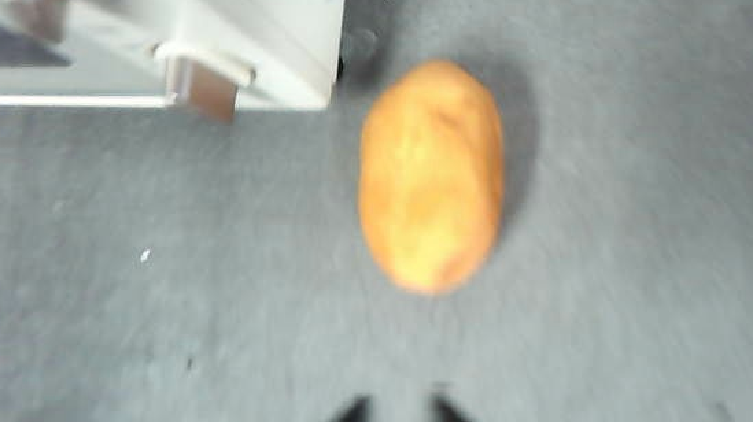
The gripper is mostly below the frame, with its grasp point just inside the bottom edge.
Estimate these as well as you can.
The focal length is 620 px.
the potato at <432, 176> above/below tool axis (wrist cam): 3 cm up
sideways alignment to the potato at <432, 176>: 1 cm to the right
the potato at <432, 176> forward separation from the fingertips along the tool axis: 12 cm
